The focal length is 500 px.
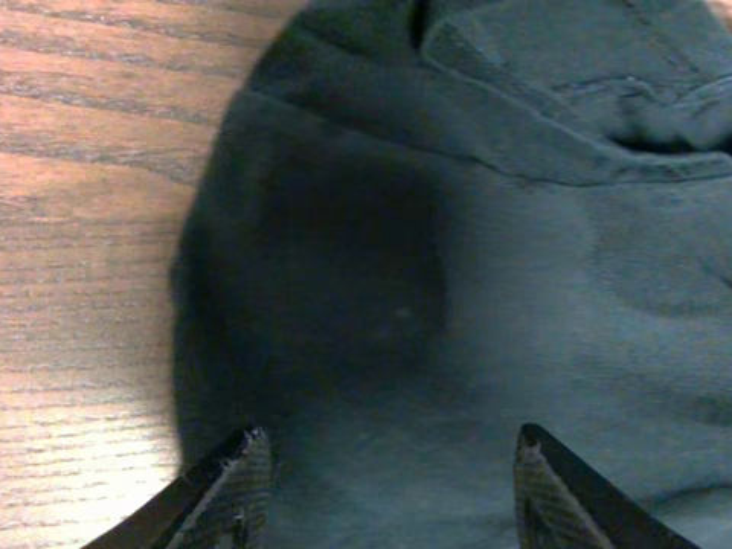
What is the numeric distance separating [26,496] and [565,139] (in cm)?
18.7

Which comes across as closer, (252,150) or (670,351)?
(252,150)

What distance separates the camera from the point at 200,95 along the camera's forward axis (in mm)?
141

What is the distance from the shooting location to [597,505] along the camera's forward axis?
0.208ft

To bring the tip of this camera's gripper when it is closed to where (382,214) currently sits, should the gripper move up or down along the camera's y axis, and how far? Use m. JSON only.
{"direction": "up", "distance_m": 0.052}

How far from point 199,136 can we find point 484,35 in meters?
0.095

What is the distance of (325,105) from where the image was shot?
5.85 inches

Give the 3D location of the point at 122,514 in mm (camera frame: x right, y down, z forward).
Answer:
(-64, 63, 131)

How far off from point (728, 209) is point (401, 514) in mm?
159

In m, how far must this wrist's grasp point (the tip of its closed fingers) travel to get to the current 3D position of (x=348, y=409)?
0.052

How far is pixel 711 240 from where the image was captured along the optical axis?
176 millimetres

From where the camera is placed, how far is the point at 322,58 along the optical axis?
0.149 m

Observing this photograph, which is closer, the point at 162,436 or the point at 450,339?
the point at 162,436

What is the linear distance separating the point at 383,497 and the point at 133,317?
88 mm

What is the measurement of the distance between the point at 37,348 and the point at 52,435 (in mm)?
23

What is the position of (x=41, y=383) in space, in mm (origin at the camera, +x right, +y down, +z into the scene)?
(-83, 28, 129)

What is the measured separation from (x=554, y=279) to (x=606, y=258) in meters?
0.022

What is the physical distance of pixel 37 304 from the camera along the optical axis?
0.130 m

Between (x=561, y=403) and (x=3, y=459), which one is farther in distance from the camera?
(x=561, y=403)

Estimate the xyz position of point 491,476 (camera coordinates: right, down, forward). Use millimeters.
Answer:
(40, 63, 154)

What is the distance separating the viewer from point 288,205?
14.5 cm

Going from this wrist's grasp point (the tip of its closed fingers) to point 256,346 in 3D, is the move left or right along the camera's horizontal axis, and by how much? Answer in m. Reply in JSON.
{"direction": "left", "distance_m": 0.033}

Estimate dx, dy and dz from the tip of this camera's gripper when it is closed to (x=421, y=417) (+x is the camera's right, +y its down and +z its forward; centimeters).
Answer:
(1.5, 1.0, 5.6)

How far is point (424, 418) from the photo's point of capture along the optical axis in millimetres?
151

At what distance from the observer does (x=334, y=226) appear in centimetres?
14.8
